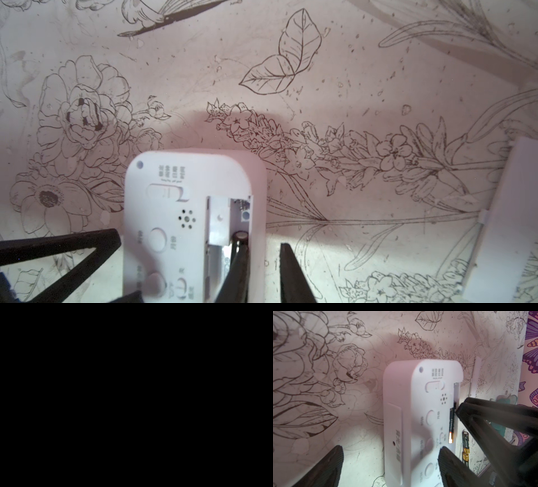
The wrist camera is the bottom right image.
What horizontal-and-vertical displacement aligns the gripper with the battery at (452, 421)? In centimeters, please. -> 6.3 centimeters right, 0.2 centimeters up
Would the gripper have to move left or right to meet the white alarm at (411, 419)? -> right
If the end effector travels 6 centimeters straight along where it's pointed, does it stop short of the battery at (452, 421)? Answer yes or no. -> no
Given the wrist camera frame, should the end effector be moved up or down to point directly at the white alarm at (411, 419)? -> up
